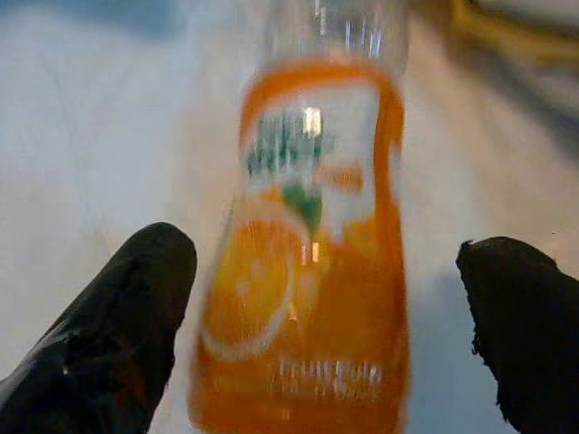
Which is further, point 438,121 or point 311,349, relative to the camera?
point 438,121

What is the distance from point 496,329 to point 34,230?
0.147 meters

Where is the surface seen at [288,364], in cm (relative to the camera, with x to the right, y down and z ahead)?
(0.0, 3.3, 9.0)

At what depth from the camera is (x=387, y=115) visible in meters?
0.125

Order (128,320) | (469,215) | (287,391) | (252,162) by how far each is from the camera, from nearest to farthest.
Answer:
(128,320) < (287,391) < (252,162) < (469,215)

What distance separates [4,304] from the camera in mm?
134

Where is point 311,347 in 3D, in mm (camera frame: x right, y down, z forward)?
(5, 29, 90)

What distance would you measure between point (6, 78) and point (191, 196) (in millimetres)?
91

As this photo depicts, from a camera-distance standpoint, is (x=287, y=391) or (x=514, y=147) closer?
(x=287, y=391)

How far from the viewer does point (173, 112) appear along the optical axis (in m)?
0.161

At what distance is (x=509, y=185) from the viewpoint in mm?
152

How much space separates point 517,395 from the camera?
0.074 metres

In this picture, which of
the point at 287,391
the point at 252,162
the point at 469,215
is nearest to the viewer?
the point at 287,391

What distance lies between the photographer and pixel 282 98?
4.76 inches

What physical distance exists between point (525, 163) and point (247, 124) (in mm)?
108

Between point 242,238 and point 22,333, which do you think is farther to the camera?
point 22,333

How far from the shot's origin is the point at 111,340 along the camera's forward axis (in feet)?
0.208

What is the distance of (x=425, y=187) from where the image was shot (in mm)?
151

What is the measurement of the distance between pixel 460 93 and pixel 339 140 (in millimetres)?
79

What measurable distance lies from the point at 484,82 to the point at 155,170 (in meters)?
0.136

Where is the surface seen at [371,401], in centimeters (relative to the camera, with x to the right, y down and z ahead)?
(1.8, 4.1, 8.8)

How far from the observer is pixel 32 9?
17.2 cm

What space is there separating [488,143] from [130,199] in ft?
0.456
